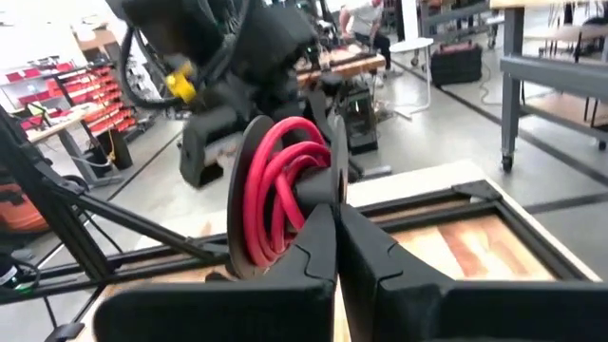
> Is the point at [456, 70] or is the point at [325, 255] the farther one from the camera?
the point at [456, 70]
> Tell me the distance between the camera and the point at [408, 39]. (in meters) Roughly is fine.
about 3.0 m
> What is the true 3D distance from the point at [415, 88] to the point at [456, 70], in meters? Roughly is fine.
about 0.5 m
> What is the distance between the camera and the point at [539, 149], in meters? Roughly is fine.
about 2.0 m
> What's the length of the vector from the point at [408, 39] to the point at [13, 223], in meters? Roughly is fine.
about 3.8 m
